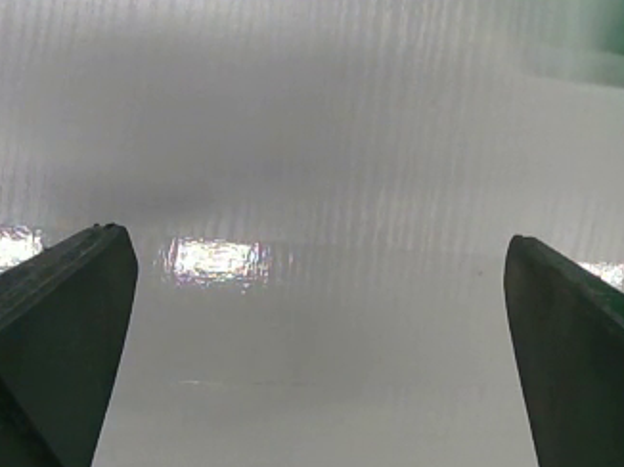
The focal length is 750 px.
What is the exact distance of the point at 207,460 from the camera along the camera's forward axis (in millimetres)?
254

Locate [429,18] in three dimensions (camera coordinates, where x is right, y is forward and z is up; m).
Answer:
(0.037, 0.231, 0.068)

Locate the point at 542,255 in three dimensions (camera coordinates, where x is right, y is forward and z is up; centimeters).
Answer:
(3.9, 12.6, -0.4)

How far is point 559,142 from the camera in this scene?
0.253 metres

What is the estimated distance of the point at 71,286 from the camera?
0.392 ft

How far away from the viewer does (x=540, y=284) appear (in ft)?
0.402

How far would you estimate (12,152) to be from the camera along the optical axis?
215 mm

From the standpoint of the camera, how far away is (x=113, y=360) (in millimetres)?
144

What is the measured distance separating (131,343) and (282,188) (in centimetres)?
6.7

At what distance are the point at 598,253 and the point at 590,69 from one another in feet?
0.218

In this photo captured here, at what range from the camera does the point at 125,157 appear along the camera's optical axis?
0.222 meters

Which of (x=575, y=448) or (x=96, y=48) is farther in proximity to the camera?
(x=96, y=48)

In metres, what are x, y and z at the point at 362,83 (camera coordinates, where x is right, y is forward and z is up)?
(0.016, 0.232, 0.047)

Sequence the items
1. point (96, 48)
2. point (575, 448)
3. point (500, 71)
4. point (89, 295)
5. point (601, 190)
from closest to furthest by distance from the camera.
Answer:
point (575, 448) → point (89, 295) → point (96, 48) → point (500, 71) → point (601, 190)

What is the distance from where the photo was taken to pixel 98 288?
0.132m

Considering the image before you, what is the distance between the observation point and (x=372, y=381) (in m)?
0.260

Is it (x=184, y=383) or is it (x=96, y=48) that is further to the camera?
(x=184, y=383)

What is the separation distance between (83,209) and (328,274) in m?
0.079

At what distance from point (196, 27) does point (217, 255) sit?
0.070 metres

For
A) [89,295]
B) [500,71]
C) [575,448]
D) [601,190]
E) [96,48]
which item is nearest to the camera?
[575,448]

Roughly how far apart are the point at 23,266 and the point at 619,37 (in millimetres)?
210

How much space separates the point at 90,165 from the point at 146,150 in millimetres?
16

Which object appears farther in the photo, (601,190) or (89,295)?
(601,190)
